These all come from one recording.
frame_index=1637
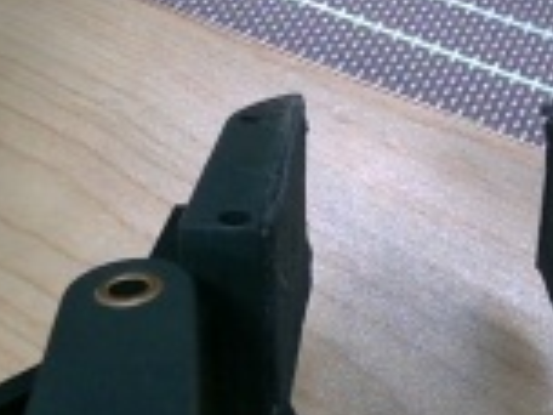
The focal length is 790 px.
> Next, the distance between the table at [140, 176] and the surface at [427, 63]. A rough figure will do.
It's about 6 centimetres.
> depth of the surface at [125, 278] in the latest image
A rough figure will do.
Roughly 7 centimetres.
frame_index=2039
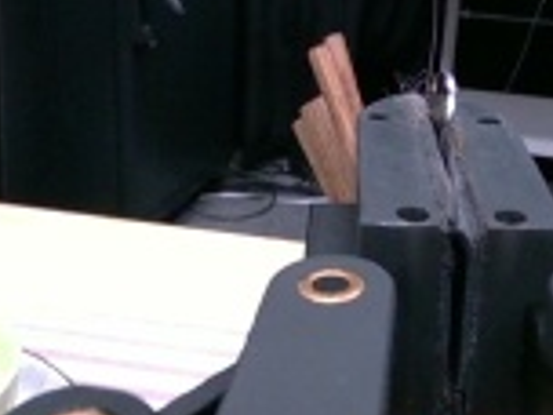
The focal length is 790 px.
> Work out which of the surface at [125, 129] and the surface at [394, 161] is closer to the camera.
The surface at [394, 161].
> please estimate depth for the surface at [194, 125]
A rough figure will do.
The surface at [194, 125] sits about 201 centimetres away.
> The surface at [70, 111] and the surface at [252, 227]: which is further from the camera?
The farther one is the surface at [252, 227].
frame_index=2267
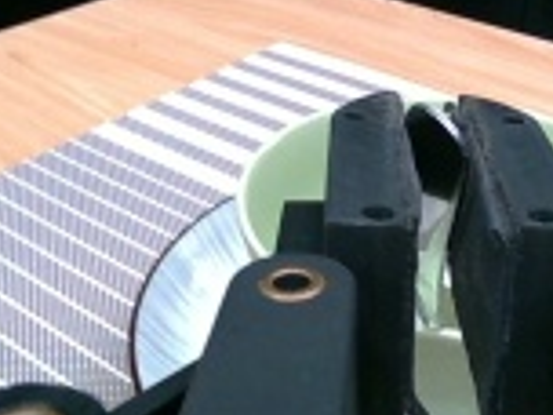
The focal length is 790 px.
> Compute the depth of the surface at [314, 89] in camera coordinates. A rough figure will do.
It's 44 centimetres away.
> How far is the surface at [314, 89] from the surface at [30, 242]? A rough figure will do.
They're about 18 centimetres apart.
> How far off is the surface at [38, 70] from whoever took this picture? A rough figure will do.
47 centimetres or so.
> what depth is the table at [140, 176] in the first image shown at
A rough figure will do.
Around 14 centimetres.
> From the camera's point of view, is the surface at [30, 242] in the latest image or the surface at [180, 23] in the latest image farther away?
the surface at [180, 23] in the latest image
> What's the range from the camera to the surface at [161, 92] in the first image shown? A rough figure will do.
Close to 14 centimetres.
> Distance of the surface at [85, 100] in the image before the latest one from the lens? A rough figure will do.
Around 167 centimetres.
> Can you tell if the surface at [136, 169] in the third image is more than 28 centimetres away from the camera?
Yes
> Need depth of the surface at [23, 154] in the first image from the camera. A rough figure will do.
It's 14 centimetres away.
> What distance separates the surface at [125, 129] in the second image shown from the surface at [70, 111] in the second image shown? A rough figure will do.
About 12 centimetres, straight-line.
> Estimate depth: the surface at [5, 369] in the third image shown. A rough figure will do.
28 centimetres.
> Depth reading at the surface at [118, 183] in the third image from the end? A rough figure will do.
The camera is 14 centimetres from the surface at [118, 183] in the third image from the end.
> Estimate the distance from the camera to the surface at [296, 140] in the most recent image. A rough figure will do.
The depth is 25 centimetres.
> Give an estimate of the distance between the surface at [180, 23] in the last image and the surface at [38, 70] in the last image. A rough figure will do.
I'd say 10 centimetres.
